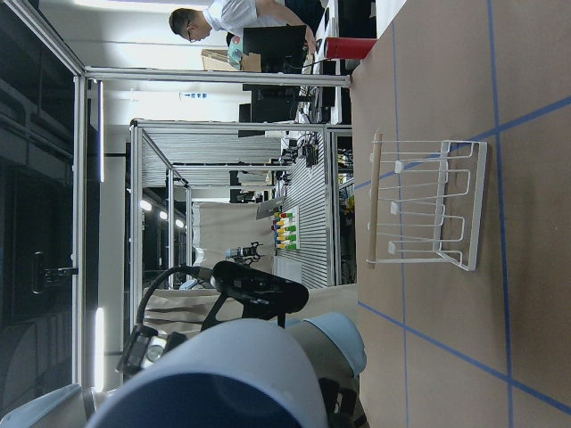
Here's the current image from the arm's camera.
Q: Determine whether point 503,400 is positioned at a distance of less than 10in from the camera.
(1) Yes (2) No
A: (2) No
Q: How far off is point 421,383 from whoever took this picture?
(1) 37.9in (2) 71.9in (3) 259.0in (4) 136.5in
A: (1) 37.9in
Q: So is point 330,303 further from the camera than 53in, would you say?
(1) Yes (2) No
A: (1) Yes
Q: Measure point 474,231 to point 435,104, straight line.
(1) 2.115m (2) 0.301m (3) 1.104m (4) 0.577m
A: (2) 0.301m
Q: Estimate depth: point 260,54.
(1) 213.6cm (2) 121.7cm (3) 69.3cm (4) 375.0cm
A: (1) 213.6cm
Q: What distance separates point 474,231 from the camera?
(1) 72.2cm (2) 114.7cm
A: (1) 72.2cm
